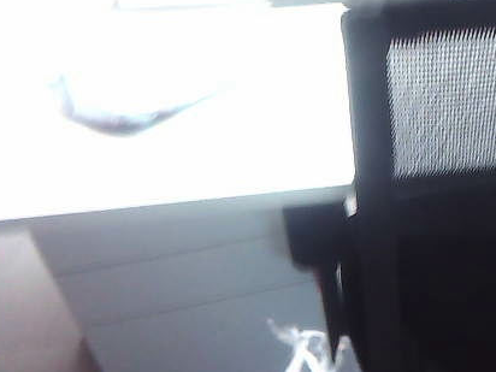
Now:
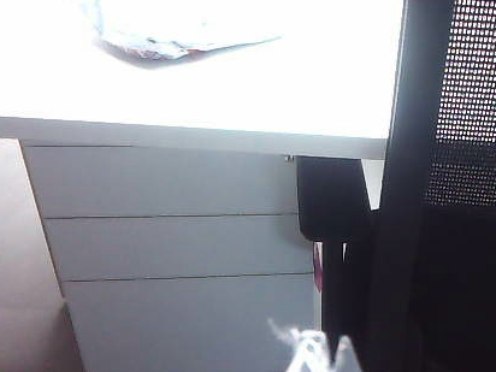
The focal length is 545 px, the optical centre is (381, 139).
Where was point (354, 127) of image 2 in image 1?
[325, 166]
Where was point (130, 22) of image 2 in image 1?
[98, 89]
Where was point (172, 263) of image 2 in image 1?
[179, 293]
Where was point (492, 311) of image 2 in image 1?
[473, 311]
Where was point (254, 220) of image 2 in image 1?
[249, 243]
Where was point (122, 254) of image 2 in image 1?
[130, 294]
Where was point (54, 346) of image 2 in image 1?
out of view
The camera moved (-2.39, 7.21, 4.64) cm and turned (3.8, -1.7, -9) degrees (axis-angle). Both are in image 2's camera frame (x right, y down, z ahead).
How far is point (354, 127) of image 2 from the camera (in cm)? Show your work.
Same point in image 1: (325, 166)
Lens distortion: small
Corrected for the turn = (325, 166) rotated by (-3.8, 1.7, 9) degrees = (335, 194)
Disparity in y = 194 - 127 = 67 px
Pixels from centre = 194 - 139 = 55 px
Depth = (focal length · move down - pixels from centre · move ahead) / disparity = (545 · 7.21 - 55 · 4.64) / 67 = (3929.45 - 255.2) / 67 = 3674.25 / 67 = 54.8 cm
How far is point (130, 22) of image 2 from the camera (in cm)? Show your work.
Same point in image 1: (98, 89)
Lens distortion: small
Corrected for the turn = (98, 89) rotated by (-3.8, 1.7, 9) degrees = (128, 84)
Disparity in y = 84 - 22 = 62 px
Pixels from centre = 84 - 139 = -55 px
Depth = (focal length · move down - pixels from centre · move ahead) / disparity = (545 · 7.21 - (-55) · 4.64) / 62 = (3929.45 - (-255.2)) / 62 = 4184.65 / 62 = 67.5 cm
